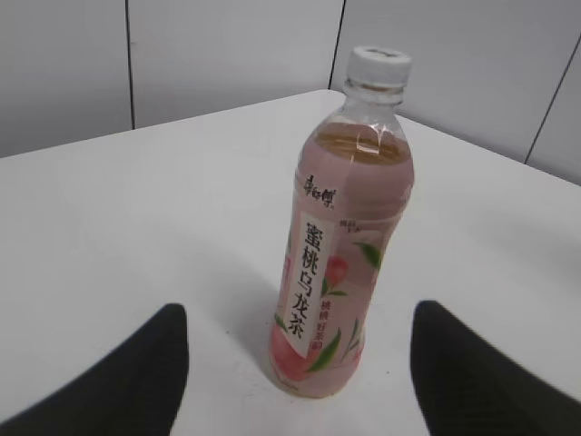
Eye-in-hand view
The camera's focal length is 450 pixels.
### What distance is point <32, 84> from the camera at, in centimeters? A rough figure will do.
55 centimeters

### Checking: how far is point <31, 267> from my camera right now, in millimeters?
337 millimeters

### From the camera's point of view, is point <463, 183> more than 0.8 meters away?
no

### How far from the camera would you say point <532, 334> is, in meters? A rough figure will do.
0.35 meters

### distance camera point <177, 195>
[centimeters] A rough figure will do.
45 centimeters

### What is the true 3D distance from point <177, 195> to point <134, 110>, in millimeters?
272 millimeters

